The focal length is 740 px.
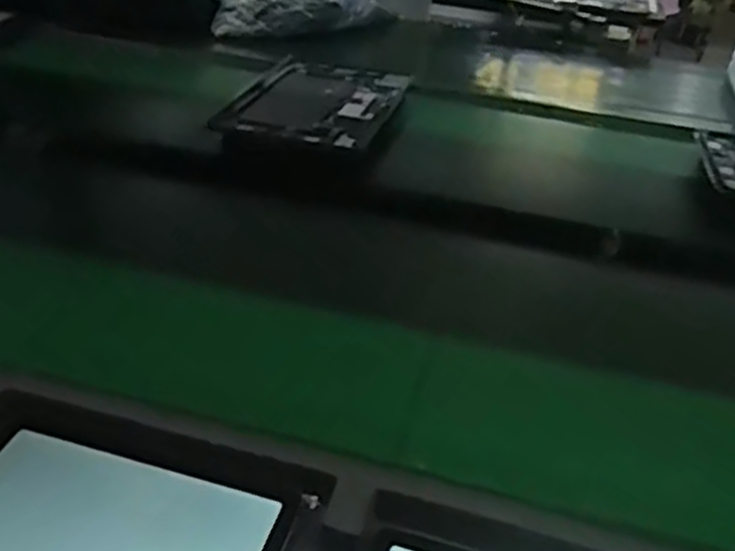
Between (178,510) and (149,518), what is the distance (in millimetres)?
35

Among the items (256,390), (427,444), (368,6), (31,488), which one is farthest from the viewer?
(368,6)

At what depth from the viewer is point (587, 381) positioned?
1.843 feet

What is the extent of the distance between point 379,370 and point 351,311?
0.195ft

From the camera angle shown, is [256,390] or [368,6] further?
[368,6]

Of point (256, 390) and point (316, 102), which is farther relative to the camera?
point (316, 102)

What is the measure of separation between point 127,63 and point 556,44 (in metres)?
0.709

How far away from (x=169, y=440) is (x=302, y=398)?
0.928 feet

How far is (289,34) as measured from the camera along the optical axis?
1086 millimetres

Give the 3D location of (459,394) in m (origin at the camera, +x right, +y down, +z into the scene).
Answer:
(0.069, 0.090, 0.559)

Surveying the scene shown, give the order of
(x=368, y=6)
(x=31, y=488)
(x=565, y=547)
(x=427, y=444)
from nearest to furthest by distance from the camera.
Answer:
(x=565, y=547) → (x=427, y=444) → (x=31, y=488) → (x=368, y=6)

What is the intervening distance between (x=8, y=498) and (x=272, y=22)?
72.2 cm

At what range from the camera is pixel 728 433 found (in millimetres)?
520

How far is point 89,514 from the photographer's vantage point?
846mm

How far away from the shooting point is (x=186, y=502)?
0.898 m

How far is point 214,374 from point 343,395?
0.380 ft

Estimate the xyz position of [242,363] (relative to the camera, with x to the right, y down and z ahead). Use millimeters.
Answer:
(-111, 78, 658)

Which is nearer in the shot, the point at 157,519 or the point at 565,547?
the point at 565,547

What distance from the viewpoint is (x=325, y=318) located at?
0.669 metres

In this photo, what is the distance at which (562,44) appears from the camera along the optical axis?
50.04 inches

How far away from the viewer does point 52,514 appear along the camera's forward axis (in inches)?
32.49

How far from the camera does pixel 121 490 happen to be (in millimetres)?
858

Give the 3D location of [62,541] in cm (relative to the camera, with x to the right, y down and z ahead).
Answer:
(-34.4, 30.0, 83.7)
